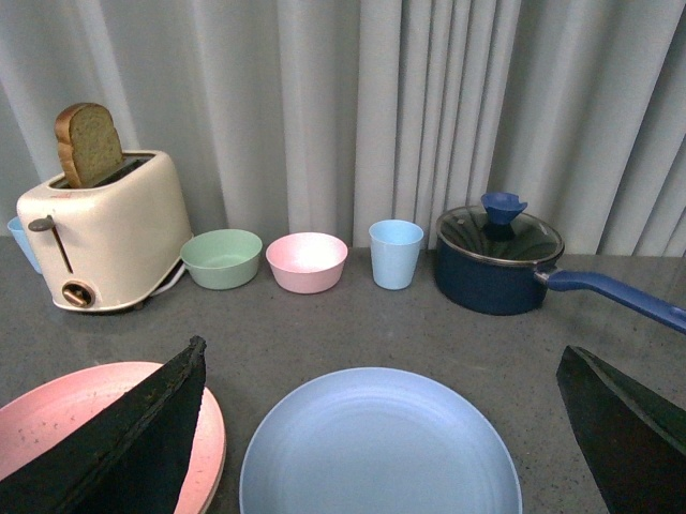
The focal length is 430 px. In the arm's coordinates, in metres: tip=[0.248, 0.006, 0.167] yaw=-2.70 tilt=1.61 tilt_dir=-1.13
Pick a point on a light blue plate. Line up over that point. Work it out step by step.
Light blue plate: pixel (381, 451)
Where the gripper would land: below the image
Gap right in the image ≈ 0.018 m
Gap up in the image ≈ 0.183 m
Image right, in the arm's axes = (cos(yaw), sin(yaw)) = (cos(-2.70), sin(-2.70)) = (-0.904, -0.427)
Image up, in the arm's axes = (-sin(yaw), cos(yaw)) = (0.427, -0.904)
Move = gap right * image right + gap up * image up = 0.018 * (-0.904, -0.427) + 0.183 * (0.427, -0.904) = (0.062, -0.173) m
Goal = tip + move = (0.248, 0.006) + (0.062, -0.173) = (0.310, -0.167) m
Distance to move = sqrt(0.062^2 + (-0.173)^2) = 0.184 m
Lined up before moving (within 0.02 m)? 0.184 >= 0.02, so no
